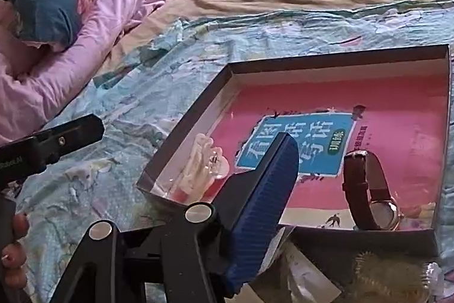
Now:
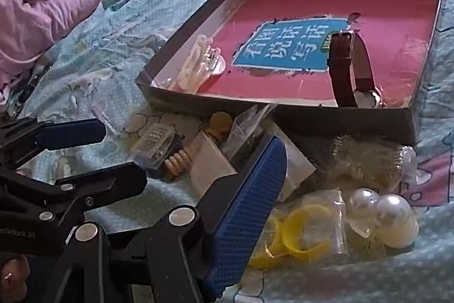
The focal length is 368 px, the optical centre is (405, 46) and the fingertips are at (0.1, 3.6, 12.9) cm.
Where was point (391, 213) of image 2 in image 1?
out of view
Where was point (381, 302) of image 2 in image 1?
out of view
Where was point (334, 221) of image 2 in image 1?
out of view
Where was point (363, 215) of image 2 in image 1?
out of view
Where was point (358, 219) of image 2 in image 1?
out of view
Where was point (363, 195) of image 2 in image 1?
out of view
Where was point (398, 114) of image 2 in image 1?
[421, 236]
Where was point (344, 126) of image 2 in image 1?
[364, 243]
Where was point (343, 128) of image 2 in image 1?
[363, 245]
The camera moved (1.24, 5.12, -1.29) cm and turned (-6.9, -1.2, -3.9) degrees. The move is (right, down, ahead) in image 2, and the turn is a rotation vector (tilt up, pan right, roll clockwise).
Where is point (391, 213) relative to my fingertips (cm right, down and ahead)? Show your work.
Same point in image 1: out of view, so can't triangulate
Estimated depth ≈ 19.0 cm
Right of the camera ≈ -0.8 cm
Down from the camera ≈ 9.3 cm
From the fingertips = (right, down, depth) − fingertips = (-0.8, 9.3, 19.0) − (0.1, 3.6, 12.9) = (-0.9, 5.7, 6.1) cm
Between the fingers? no
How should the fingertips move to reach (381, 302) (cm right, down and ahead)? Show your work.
Same point in image 1: out of view, so can't triangulate
Estimated depth ≈ 16.4 cm
Right of the camera ≈ -1.3 cm
Down from the camera ≈ 13.8 cm
From the fingertips = (right, down, depth) − fingertips = (-1.3, 13.8, 16.4) − (0.1, 3.6, 12.9) = (-1.4, 10.2, 3.5) cm
Between the fingers? no
